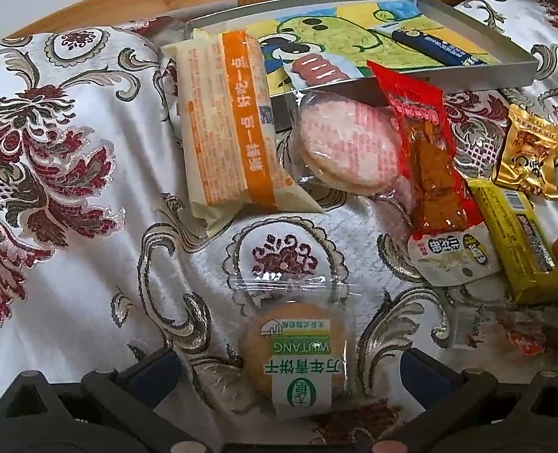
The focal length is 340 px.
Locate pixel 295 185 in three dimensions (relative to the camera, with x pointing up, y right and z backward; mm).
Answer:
(24, 10, -201)

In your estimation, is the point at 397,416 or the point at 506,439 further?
the point at 397,416

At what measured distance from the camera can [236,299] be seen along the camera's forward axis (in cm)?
17.7

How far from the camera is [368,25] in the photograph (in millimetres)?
391

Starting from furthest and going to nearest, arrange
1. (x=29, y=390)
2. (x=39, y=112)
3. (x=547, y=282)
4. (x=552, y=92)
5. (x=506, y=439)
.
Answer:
1. (x=552, y=92)
2. (x=39, y=112)
3. (x=547, y=282)
4. (x=29, y=390)
5. (x=506, y=439)

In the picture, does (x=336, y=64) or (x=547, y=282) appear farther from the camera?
(x=336, y=64)

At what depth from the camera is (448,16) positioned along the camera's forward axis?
380 mm

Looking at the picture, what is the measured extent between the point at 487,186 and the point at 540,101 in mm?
194

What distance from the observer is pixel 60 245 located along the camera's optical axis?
5.80 inches

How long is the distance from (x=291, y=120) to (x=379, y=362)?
15.5cm

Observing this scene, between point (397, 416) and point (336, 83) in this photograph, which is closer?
point (397, 416)

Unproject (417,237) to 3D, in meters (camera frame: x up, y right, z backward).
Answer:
(-0.006, 0.083, -0.197)

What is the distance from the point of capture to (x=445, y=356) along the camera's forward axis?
0.160 meters

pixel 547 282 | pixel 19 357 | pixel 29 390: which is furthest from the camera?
pixel 547 282

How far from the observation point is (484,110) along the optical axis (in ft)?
0.870

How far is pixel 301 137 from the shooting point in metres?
0.206

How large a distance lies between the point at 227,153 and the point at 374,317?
0.389 ft

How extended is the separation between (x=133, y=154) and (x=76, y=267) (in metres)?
0.095

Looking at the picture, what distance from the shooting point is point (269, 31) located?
0.393m

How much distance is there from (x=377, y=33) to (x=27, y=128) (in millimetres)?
387

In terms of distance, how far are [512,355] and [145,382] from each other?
17.9 centimetres

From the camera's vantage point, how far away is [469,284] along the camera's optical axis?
0.612 ft

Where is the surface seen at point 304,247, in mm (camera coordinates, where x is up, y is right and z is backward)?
(-12, 14, -192)
